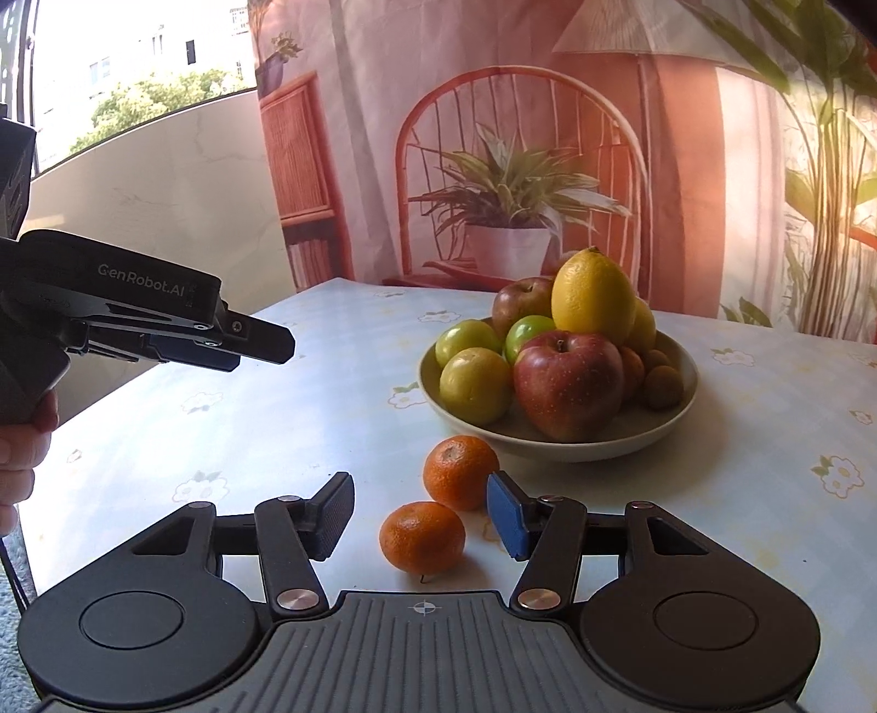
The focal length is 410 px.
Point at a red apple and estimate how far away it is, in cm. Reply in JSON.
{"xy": [568, 377], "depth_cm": 19.3}
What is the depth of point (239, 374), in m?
0.38
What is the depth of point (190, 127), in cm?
77.8
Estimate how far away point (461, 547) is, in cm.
15.9
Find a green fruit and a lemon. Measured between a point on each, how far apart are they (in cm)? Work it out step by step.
Green fruit: pixel (470, 333), depth ≈ 27.8 cm
Lemon: pixel (592, 295), depth ≈ 21.7 cm
Gap across the image ≈ 6.6 cm
Depth gap = 27.8 - 21.7 = 6.1 cm
Straight-line distance = √(gap across the image² + depth gap²) = √(6.6² + 6.1²) = 9.0 cm
